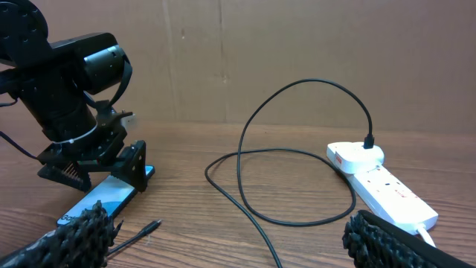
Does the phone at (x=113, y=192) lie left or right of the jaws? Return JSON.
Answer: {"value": "left"}
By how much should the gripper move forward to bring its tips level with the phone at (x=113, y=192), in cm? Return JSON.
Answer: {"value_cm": 24.3}
